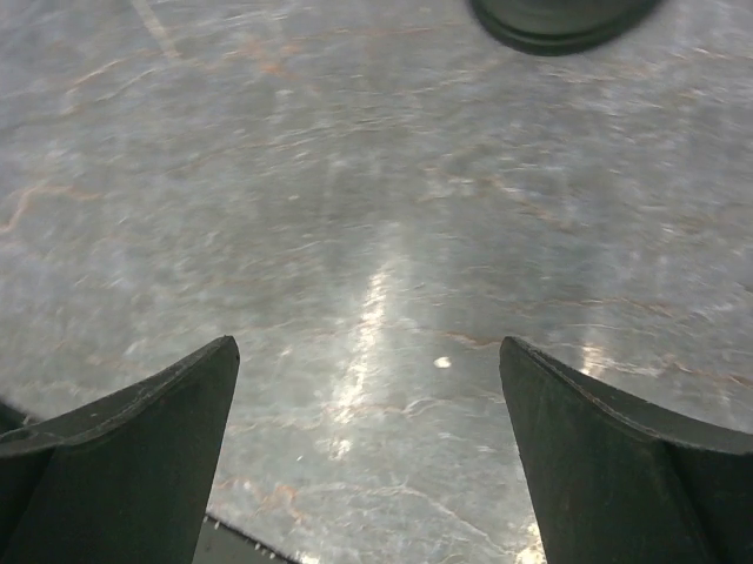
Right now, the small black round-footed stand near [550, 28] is 19 centimetres from the gripper tips.
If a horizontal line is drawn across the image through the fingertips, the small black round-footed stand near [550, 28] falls above it.
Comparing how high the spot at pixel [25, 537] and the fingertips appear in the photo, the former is lower.
